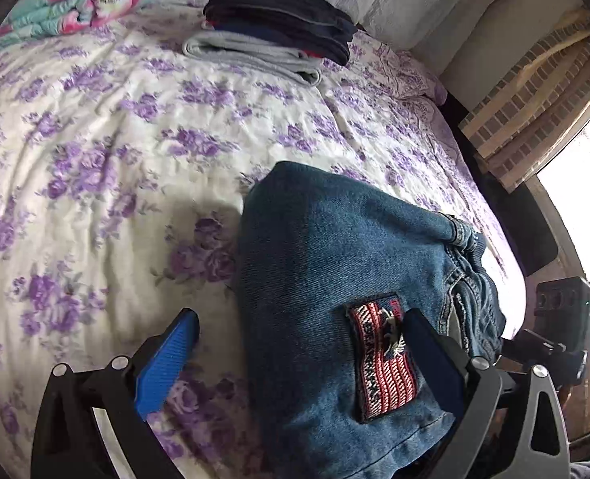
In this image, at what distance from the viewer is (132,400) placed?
0.161 feet

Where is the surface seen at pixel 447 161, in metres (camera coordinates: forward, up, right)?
(0.584, 0.225, 0.433)

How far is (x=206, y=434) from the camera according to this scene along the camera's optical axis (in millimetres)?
86

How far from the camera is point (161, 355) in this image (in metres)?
0.074

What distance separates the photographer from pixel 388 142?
0.390 metres

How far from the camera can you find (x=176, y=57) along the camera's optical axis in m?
0.242

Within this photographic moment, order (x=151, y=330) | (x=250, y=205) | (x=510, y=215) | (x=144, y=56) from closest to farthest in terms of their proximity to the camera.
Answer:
(x=151, y=330) < (x=250, y=205) < (x=144, y=56) < (x=510, y=215)

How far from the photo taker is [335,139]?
28.5 centimetres

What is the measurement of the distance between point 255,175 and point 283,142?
6.4 centimetres

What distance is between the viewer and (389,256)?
12.2cm

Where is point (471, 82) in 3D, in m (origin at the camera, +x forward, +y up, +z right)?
(0.653, 0.633, 0.700)

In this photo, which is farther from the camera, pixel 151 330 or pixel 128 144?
pixel 128 144

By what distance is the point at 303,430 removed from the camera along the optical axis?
0.078m

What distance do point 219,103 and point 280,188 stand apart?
0.169 metres

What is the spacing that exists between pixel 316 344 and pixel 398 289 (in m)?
0.053

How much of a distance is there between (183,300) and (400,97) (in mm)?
828

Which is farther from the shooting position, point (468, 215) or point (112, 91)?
point (468, 215)

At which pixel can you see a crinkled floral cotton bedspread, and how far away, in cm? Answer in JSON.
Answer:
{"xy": [99, 138], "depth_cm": 13.8}
